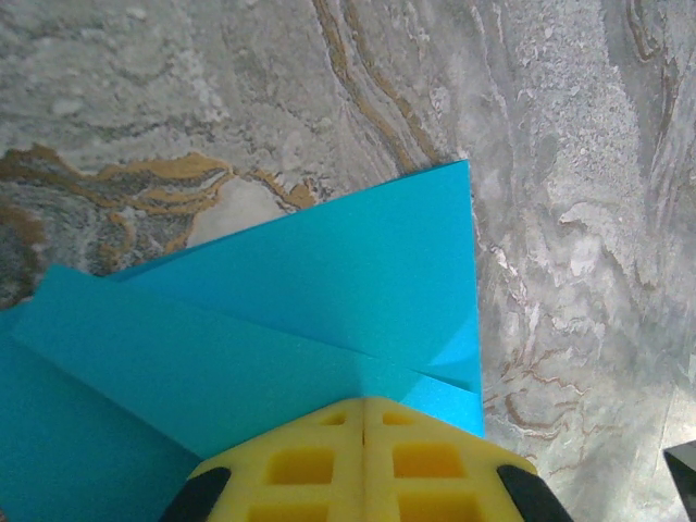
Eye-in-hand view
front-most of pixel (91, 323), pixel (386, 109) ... Pixel (91, 323)
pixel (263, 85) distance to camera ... 2.7 inches
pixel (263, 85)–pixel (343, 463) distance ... 2.4 inches
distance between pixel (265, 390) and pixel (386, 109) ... 2.3 inches
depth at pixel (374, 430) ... 2.9 inches
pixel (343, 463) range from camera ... 2.5 inches
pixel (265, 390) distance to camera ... 2.9 inches
